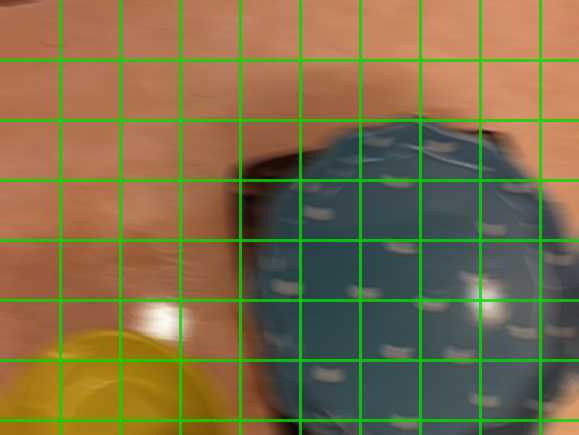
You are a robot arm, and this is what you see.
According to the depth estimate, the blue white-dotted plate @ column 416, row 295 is 298 millimeters from the camera.
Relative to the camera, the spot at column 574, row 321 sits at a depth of 300 millimeters.
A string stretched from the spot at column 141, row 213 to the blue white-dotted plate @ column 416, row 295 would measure 169 millimeters.
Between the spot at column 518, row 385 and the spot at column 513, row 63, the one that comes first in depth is the spot at column 518, row 385.
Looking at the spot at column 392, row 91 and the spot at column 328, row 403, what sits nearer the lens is the spot at column 328, row 403.
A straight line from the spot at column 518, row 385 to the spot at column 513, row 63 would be 254 millimeters long.
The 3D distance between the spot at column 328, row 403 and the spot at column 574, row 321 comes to 153 millimeters.
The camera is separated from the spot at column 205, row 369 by 324 millimeters.
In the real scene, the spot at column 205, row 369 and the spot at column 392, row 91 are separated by 225 millimeters, point to point.
